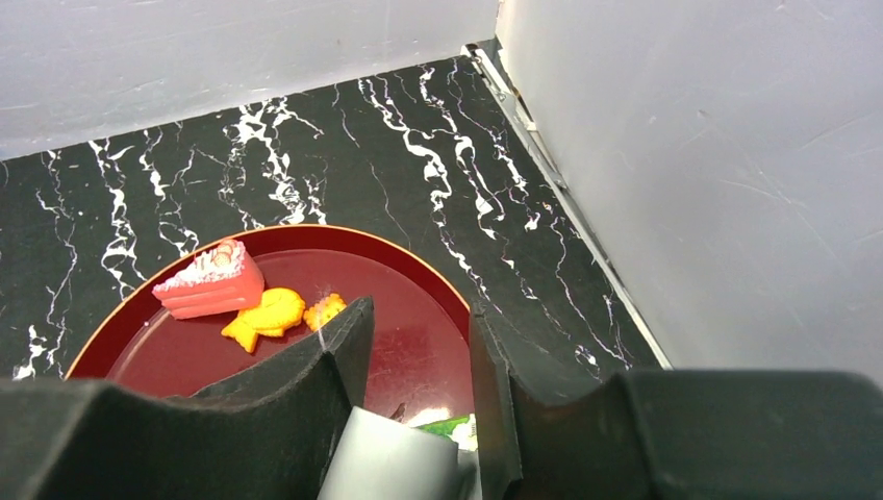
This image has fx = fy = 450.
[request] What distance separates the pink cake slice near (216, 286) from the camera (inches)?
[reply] 12.7 in.
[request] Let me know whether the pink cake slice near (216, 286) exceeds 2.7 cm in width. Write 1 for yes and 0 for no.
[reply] 1
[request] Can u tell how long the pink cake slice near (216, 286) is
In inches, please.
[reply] 2.9 in.
